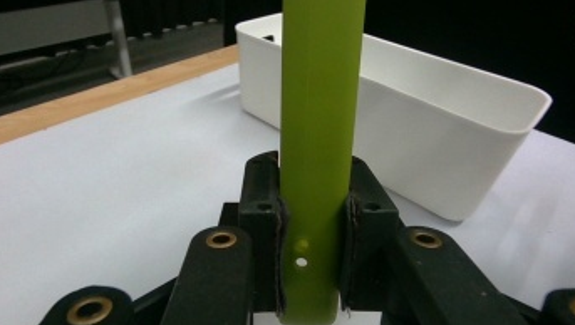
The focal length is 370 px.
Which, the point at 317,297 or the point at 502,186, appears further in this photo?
the point at 502,186

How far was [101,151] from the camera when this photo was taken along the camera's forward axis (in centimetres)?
34.0

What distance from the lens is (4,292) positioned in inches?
8.55

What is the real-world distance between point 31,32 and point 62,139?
1437 millimetres

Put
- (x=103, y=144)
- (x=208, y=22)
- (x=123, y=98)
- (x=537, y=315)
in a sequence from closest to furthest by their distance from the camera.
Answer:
(x=537, y=315) < (x=103, y=144) < (x=123, y=98) < (x=208, y=22)

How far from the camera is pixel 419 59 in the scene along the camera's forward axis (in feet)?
1.164

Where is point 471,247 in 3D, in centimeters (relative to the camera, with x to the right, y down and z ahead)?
(14.3, 6.6, 28.8)

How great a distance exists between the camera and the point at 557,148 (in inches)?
16.46

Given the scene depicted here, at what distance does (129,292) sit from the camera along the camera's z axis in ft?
0.743

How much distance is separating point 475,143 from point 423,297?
0.224m

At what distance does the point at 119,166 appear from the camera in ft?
1.065

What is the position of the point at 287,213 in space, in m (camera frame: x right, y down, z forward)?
(0.000, 0.012, 0.084)

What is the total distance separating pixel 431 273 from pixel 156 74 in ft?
1.704

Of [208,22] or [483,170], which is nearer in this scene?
[483,170]

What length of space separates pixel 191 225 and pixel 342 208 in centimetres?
21.3

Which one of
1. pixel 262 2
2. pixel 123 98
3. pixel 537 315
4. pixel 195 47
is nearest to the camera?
pixel 537 315

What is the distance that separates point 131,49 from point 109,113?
6.704 feet

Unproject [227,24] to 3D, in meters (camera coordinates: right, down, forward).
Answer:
(-0.258, -0.587, 1.548)

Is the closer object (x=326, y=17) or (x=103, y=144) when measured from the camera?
(x=326, y=17)

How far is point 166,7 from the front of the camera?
7.454ft

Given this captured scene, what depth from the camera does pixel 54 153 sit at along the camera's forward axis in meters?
0.332

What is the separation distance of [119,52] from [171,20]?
30.36 inches

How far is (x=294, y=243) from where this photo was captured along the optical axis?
0.287 ft
